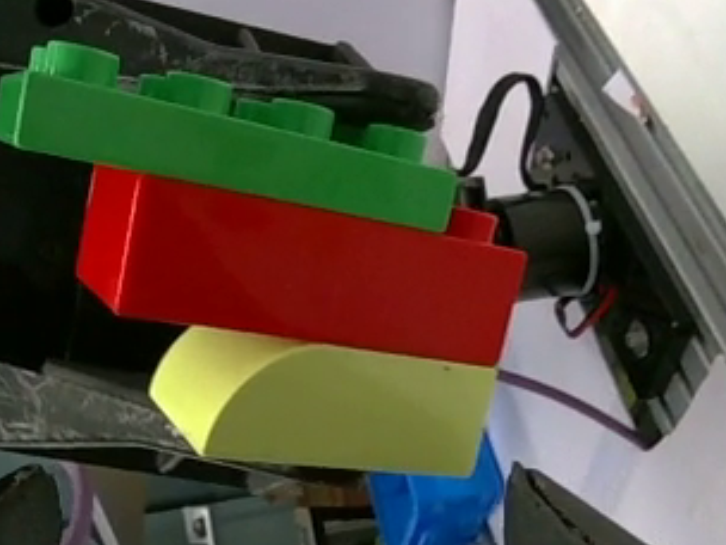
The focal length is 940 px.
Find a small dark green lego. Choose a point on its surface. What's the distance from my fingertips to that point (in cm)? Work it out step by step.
Where the fingertips would meet: pixel (283, 479), depth ≈ 14.9 cm
Small dark green lego: pixel (182, 127), depth ≈ 12.2 cm
Forward = object depth − fingertip depth = 12.2 − 14.9 = -2.7 cm
Right of the fingertips ≈ -1.2 cm
Down from the fingertips ≈ -4.9 cm
Straight-line distance = √(forward² + right² + down²) = √((-2.7)² + (-1.2)² + (-4.9)²) = 5.7 cm
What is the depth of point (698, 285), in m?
0.451
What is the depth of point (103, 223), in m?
0.136
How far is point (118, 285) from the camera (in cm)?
12.6
